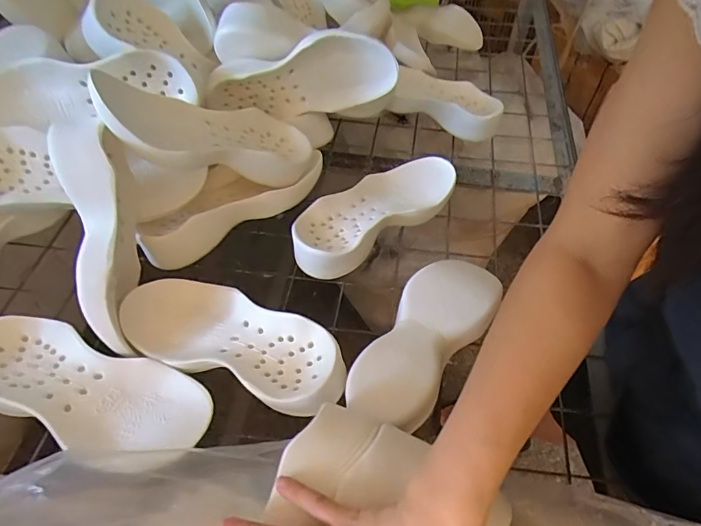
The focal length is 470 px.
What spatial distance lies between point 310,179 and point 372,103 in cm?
15.7

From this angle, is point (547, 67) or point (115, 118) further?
point (547, 67)

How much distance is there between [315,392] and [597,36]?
1.633 metres

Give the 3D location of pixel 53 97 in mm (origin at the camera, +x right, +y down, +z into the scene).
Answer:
(-344, -192, 577)

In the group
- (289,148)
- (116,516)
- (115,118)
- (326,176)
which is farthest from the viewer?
(326,176)

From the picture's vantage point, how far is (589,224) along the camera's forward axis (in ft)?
0.948

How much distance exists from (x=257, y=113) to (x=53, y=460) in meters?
0.437

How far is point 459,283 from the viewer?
550mm

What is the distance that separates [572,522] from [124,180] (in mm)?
587

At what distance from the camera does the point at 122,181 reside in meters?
0.577

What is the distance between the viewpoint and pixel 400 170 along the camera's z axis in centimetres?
68.9

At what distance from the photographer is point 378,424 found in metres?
0.427

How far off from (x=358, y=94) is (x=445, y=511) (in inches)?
21.44

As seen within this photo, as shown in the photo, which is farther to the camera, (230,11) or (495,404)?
(230,11)

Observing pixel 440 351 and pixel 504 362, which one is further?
pixel 440 351

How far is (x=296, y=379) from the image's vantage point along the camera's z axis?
49.2cm

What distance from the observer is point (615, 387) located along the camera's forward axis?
0.443 meters

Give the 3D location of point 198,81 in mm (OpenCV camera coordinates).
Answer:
(-204, -246, 656)

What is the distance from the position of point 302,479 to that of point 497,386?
16.3 centimetres

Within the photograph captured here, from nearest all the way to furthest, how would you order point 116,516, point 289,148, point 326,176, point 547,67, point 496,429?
point 496,429, point 116,516, point 289,148, point 326,176, point 547,67

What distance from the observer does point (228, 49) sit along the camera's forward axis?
0.612 metres

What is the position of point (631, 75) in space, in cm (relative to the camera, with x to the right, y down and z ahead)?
(15.3, -10.2, 24.1)

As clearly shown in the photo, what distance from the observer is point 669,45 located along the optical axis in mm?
220
